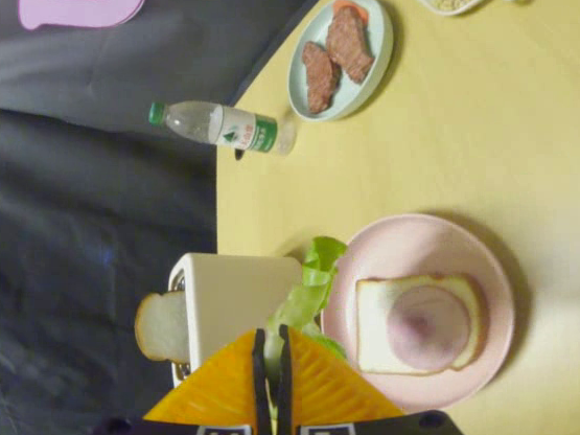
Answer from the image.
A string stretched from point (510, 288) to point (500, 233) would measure 2.0 inches.
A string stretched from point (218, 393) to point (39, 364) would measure 36.6 inches.
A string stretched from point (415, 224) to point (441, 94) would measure 5.8 inches.
